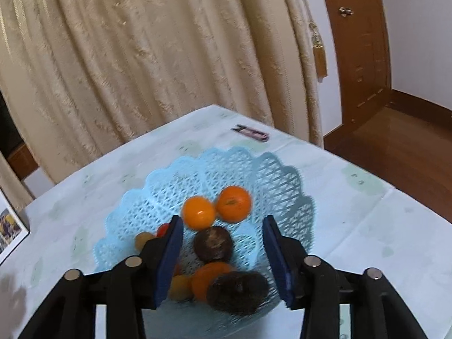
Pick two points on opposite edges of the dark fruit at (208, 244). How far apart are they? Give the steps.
True size ≈ 3.7 cm
Edges: (193, 245), (233, 243)
Size in pixels = √((233 - 193)² + (245 - 243)²) = 40 px
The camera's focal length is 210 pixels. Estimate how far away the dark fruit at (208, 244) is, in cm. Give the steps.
Depth = focal length · true size / size in pixels = 210 · 3.7 / 40 = 19.4 cm
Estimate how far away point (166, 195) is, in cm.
26.3
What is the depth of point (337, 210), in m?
0.197
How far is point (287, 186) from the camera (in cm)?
19.6
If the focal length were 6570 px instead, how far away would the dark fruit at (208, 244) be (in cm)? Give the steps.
Depth = focal length · true size / size in pixels = 6570 · 3.7 / 40 = 607.7 cm
